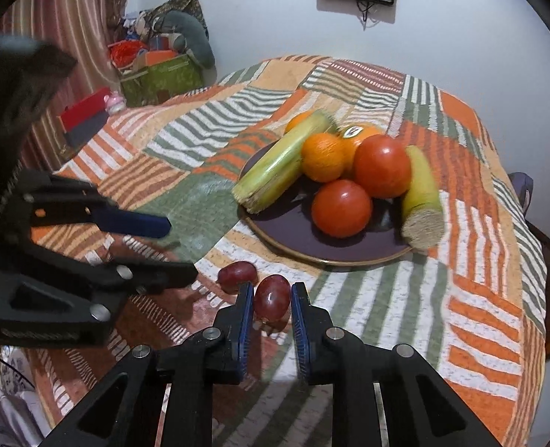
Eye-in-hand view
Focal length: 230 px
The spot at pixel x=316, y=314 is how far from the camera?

0.090 metres.

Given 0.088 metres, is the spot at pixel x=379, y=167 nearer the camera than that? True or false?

False.

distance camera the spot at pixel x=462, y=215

0.190 metres.

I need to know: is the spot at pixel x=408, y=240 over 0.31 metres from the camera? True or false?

False.

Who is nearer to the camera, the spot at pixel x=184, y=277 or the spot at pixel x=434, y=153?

The spot at pixel x=184, y=277.

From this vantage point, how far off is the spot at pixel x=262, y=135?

0.293 metres.

